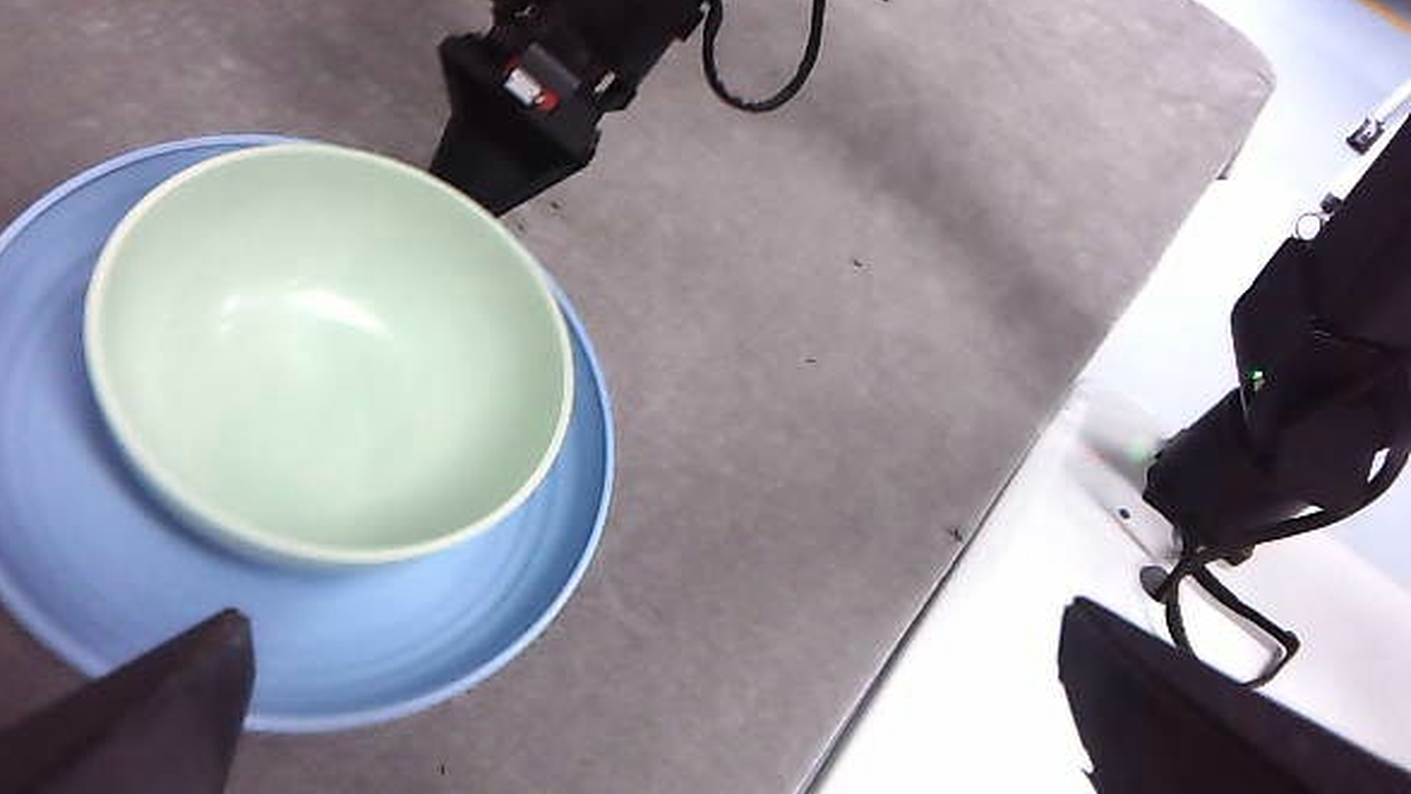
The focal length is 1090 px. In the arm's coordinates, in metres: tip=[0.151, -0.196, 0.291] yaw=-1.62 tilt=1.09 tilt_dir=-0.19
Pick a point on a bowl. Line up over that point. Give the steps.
Bowl: at (320, 339)
Where the gripper would land: below the picture
Error right in the picture: about -0.073 m
Error up in the picture: about 0.195 m
Picture right, in the arm's axes = (cos(yaw), sin(yaw)) = (cos(-1.62), sin(-1.62)) = (-0.049, -0.999)
Picture up, in the arm's axes = (-sin(yaw), cos(yaw)) = (0.999, -0.049)
Move = error right * picture right + error up * picture up = -0.073 * (-0.049, -0.999) + 0.195 * (0.999, -0.049) = (0.198, 0.063) m
Goal = tip + move = (0.151, -0.196) + (0.198, 0.063) = (0.349, -0.133) m
Distance to move = sqrt(0.198^2 + 0.063^2) = 0.208 m
Lined up already (within 0.02 m)? 0.208 >= 0.02, so no
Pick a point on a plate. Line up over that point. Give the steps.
Plate: at (22, 492)
Where the gripper would land: below the picture
Error right in the picture: about -0.140 m
Error up in the picture: about 0.120 m
Picture right, in the arm's axes = (cos(yaw), sin(yaw)) = (cos(-1.62), sin(-1.62)) = (-0.049, -0.999)
Picture up, in the arm's axes = (-sin(yaw), cos(yaw)) = (0.999, -0.049)
Move = error right * picture right + error up * picture up = -0.140 * (-0.049, -0.999) + 0.120 * (0.999, -0.049) = (0.127, 0.134) m
Goal = tip + move = (0.151, -0.196) + (0.127, 0.134) = (0.278, -0.062) m
Distance to move = sqrt(0.127^2 + 0.134^2) = 0.185 m
Lined up already (within 0.02 m)? 0.185 >= 0.02, so no
